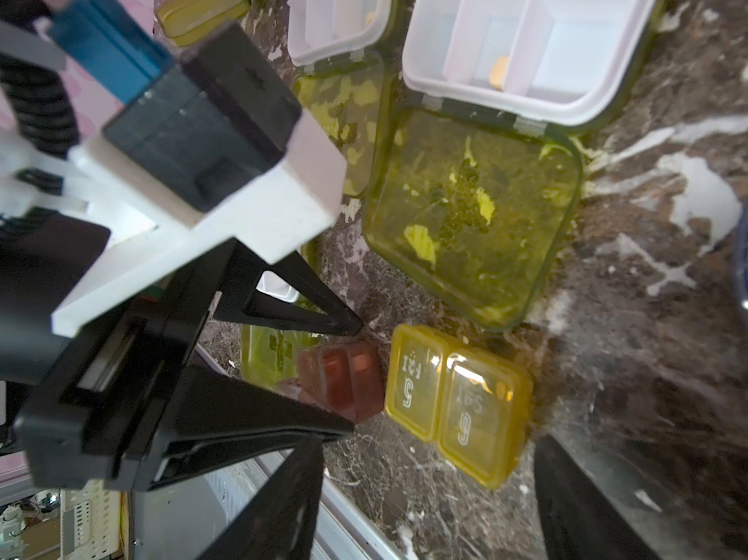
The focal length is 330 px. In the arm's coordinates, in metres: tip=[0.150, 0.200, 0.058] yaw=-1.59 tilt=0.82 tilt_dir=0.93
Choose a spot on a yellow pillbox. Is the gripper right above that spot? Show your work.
Yellow pillbox: at (460, 407)
Going straight down, the gripper lands at: (480, 417)
Error right in the picture ≈ -0.009 m
Error up in the picture ≈ 0.001 m
Picture right, in the arm's axes = (cos(yaw), sin(yaw)) = (cos(-1.59), sin(-1.59)) = (-0.019, -1.000)
Picture up, in the arm's axes = (-sin(yaw), cos(yaw)) = (1.000, -0.019)
Move = error right · picture right + error up · picture up = -0.009 · (-0.019, -1.000) + 0.001 · (1.000, -0.019) = (0.001, 0.009) m
Target = tip + move = (0.150, 0.200) + (0.001, 0.009) = (0.151, 0.209) m
Length of the move = √(0.001² + 0.009²) = 0.009 m
Lined up (within 0.02 m)? 0.009 < 0.02, so yes
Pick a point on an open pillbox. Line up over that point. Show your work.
Open pillbox: at (518, 31)
Going straight down, the gripper lands at: (480, 417)
Error right in the picture ≈ 0.011 m
Error up in the picture ≈ 0.121 m
Picture right, in the arm's axes = (cos(yaw), sin(yaw)) = (cos(-1.59), sin(-1.59)) = (-0.019, -1.000)
Picture up, in the arm's axes = (-sin(yaw), cos(yaw)) = (1.000, -0.019)
Move = error right · picture right + error up · picture up = 0.011 · (-0.019, -1.000) + 0.121 · (1.000, -0.019) = (0.121, -0.013) m
Target = tip + move = (0.150, 0.200) + (0.121, -0.013) = (0.271, 0.187) m
Length of the move = √(0.121² + (-0.013)²) = 0.122 m
Lined up before the move (within 0.02 m)? 0.122 ≥ 0.02, so no
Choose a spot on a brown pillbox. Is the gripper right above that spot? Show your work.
Brown pillbox: at (337, 386)
Going straight down, the gripper lands at: (480, 417)
Error right in the picture ≈ -0.087 m
Error up in the picture ≈ -0.012 m, ignoring height (the point only appears above the landing spot because of the viewpoint)
Picture right, in the arm's axes = (cos(yaw), sin(yaw)) = (cos(-1.59), sin(-1.59)) = (-0.019, -1.000)
Picture up, in the arm's axes = (-sin(yaw), cos(yaw)) = (1.000, -0.019)
Move = error right · picture right + error up · picture up = -0.087 · (-0.019, -1.000) + (-0.012) · (1.000, -0.019) = (-0.010, 0.087) m
Target = tip + move = (0.150, 0.200) + (-0.010, 0.087) = (0.140, 0.287) m
Length of the move = √((-0.010)² + 0.087²) = 0.088 m
Lined up (within 0.02 m)? 0.088 ≥ 0.02, so no
